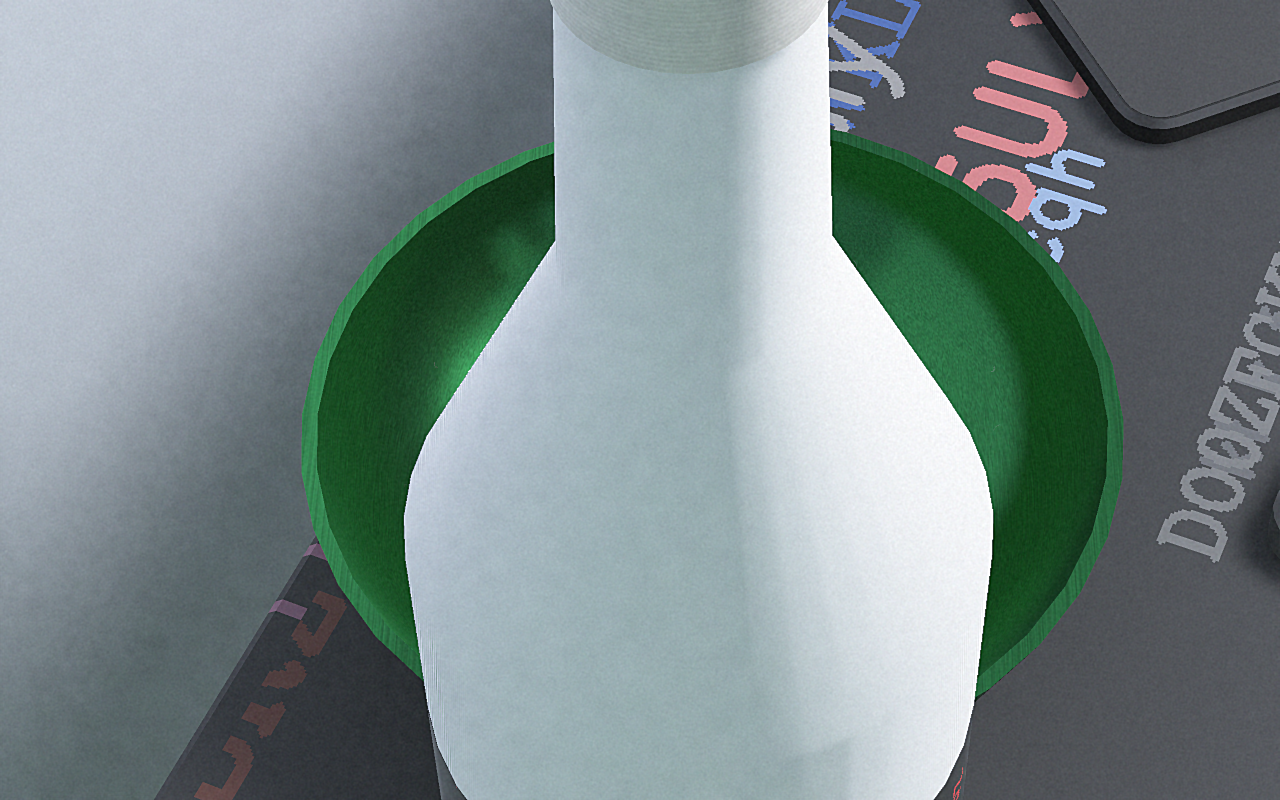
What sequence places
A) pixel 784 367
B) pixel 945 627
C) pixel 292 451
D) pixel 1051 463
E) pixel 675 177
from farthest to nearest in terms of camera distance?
pixel 292 451 > pixel 1051 463 > pixel 945 627 > pixel 784 367 > pixel 675 177

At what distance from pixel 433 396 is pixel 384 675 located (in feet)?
0.19

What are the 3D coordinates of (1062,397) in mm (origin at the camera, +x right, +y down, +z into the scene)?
(83, 0, 595)

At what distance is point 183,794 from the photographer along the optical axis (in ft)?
1.90

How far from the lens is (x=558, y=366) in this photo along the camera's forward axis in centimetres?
34.8

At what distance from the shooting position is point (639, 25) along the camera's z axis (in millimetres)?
298

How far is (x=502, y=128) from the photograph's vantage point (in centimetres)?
103.3

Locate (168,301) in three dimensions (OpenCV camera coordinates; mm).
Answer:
(-129, -27, 826)

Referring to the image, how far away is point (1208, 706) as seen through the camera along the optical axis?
586mm

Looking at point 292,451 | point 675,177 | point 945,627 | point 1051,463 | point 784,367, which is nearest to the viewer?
point 675,177

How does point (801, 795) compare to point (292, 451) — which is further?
point (292, 451)

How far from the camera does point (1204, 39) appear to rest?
68.3 cm

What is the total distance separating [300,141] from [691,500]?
545mm

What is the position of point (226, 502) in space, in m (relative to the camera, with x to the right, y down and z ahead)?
(-0.125, 0.031, 0.909)

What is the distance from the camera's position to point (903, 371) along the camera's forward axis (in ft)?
1.20

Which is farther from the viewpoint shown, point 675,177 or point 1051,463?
point 1051,463

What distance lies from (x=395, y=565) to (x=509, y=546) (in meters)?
0.23

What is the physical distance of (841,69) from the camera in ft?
2.27

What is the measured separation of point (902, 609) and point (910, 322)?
0.26 metres

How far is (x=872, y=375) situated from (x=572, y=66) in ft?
0.21

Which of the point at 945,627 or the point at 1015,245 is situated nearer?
the point at 945,627

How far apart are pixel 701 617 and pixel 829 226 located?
5.0cm

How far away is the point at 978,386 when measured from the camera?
0.61 meters
